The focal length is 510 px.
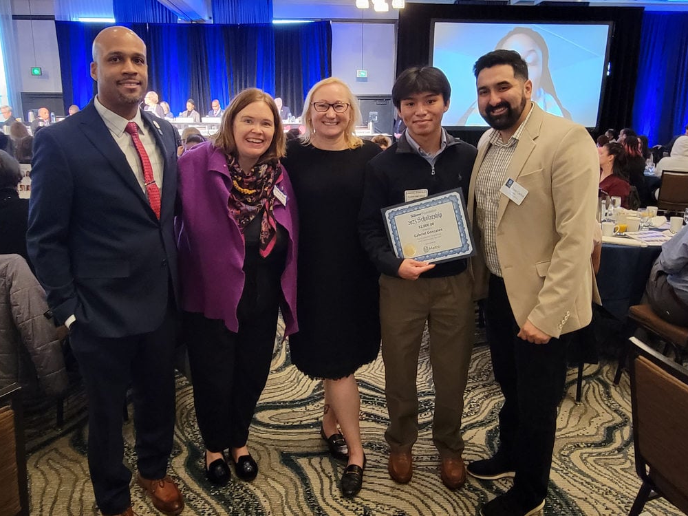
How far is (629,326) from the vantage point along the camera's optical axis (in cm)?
316

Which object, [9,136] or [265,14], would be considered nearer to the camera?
[9,136]

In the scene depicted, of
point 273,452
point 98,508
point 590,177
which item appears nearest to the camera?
point 590,177

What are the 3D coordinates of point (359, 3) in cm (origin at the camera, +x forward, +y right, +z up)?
(963, 29, 480)

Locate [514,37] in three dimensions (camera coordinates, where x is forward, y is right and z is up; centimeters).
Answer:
(959, 317, 411)

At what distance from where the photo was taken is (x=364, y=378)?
10.5 ft

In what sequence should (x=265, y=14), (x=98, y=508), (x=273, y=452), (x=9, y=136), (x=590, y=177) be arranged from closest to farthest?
(x=590, y=177)
(x=98, y=508)
(x=273, y=452)
(x=9, y=136)
(x=265, y=14)

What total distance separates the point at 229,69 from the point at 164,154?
1225cm

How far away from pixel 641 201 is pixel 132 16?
38.8 ft

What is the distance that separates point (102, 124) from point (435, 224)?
3.84ft

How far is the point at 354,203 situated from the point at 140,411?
3.78 ft

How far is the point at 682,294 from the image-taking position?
8.98 ft

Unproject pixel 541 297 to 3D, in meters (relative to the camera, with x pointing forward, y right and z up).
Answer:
(1.67, 0.64, -0.13)

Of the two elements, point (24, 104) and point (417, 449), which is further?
point (24, 104)

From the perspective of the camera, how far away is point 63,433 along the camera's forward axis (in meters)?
2.57

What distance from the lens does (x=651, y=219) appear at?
415 centimetres

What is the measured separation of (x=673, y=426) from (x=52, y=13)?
1512cm

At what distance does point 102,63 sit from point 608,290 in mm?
3054

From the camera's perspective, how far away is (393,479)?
7.30ft

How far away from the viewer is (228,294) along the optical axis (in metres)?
1.87

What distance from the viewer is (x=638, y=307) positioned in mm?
3075

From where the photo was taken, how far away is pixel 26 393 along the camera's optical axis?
7.67 ft

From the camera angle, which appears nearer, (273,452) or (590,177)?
(590,177)
